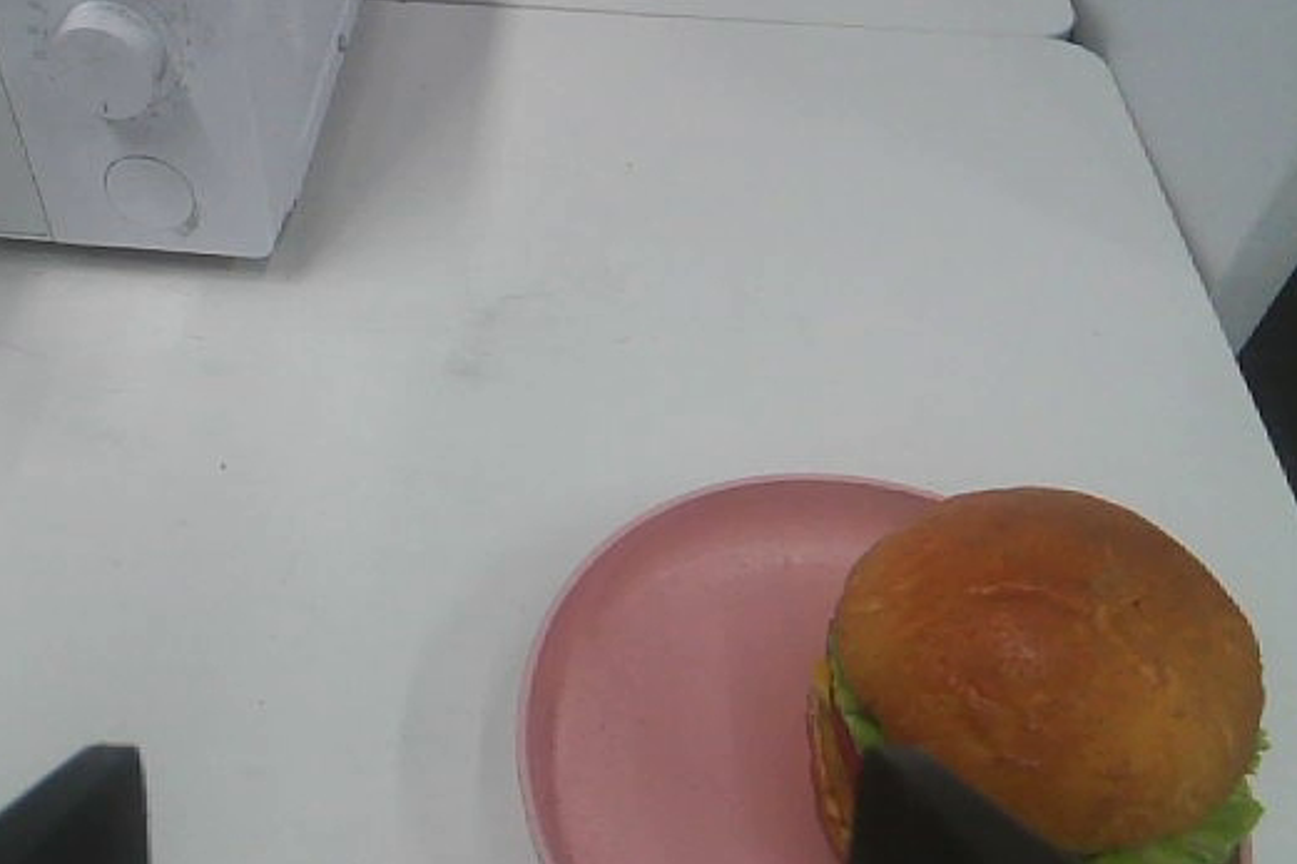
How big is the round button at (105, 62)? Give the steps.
Real size ≈ 3.6 cm
Opposite edges: (75, 93), (148, 21)
Size in pixels = √((148 − 75)² + (93 − 21)²) = 103 px
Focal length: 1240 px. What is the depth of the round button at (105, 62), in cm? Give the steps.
Distance = focal length × real size / size in pixels = 1240 × 3.6 / 103 = 43.3 cm
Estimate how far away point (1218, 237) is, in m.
0.55
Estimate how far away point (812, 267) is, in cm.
54.7
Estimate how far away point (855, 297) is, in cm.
53.5
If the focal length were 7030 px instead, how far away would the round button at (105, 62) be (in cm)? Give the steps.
Distance = focal length × real size / size in pixels = 7030 × 3.6 / 103 = 245.7 cm
